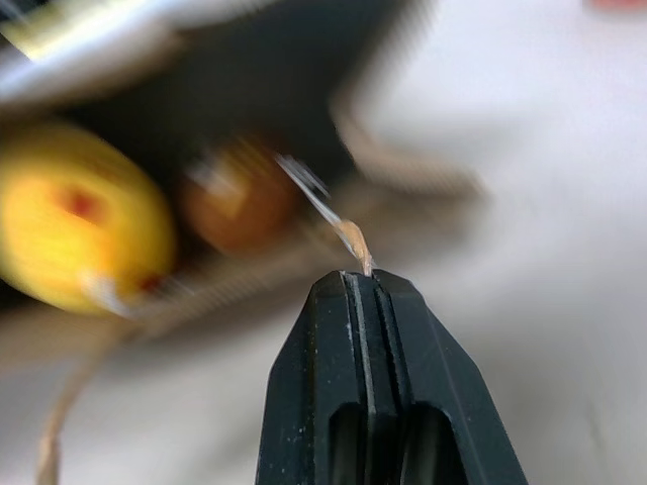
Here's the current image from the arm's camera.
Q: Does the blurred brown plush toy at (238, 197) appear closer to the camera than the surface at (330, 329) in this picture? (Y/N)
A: N
